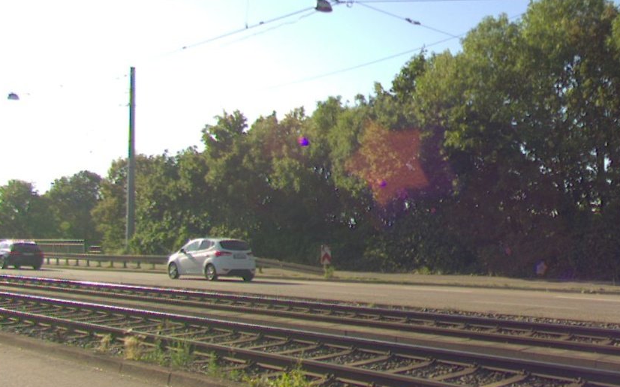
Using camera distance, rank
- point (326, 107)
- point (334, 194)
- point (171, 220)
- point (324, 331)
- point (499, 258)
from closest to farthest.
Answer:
point (324, 331) → point (499, 258) → point (334, 194) → point (326, 107) → point (171, 220)

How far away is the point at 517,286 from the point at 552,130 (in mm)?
7294

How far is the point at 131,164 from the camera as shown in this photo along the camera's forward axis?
51144 mm

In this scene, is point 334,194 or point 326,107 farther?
point 326,107

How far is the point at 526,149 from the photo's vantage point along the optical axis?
1155 inches

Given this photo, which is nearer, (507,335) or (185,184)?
(507,335)

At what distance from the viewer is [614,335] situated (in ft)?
32.2

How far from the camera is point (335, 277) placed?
3063 cm

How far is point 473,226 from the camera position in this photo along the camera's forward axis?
3040 cm

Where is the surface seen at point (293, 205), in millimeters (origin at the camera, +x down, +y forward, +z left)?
(642, 39927, 772)

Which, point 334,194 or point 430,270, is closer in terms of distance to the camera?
point 430,270

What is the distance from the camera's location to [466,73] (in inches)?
1170

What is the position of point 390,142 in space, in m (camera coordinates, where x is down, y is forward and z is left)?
(-2.20, 32.64, -3.53)

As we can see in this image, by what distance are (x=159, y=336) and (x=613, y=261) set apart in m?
19.0

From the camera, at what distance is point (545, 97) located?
3043 cm

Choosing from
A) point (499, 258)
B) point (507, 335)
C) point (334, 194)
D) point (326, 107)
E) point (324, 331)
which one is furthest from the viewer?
point (326, 107)

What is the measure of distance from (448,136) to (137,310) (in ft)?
56.0

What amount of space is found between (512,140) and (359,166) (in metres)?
9.54

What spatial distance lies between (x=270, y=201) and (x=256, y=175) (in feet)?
5.40

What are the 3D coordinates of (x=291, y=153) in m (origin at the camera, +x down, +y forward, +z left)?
(-2.03, 39.92, 0.82)

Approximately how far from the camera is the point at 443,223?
31.6m

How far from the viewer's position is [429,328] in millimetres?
11856

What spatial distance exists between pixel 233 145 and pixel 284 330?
33.2m
